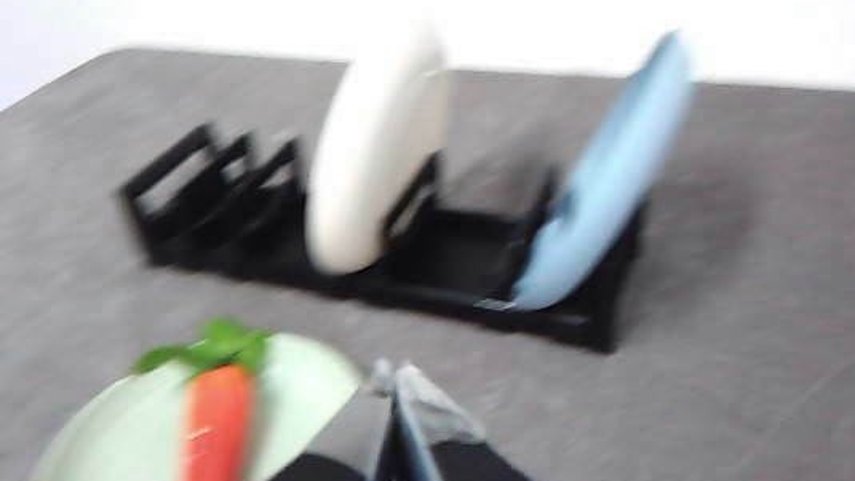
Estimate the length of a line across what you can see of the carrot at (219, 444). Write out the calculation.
Real span ≈ 3.6 cm
Edges: (182, 441), (243, 447)
Span in the image = √((243 − 182)² + (447 − 441)²) = 61 px
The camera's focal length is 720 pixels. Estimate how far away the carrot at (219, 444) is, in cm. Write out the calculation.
Depth = focal length × real span ÷ span in the image = 720 × 3.6 ÷ 61 = 42.5 cm
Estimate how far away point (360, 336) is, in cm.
52.0
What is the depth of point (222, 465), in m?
0.424
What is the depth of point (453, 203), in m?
0.637
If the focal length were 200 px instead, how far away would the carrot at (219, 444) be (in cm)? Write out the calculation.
Depth = focal length × real span ÷ span in the image = 200 × 3.6 ÷ 61 = 11.8 cm
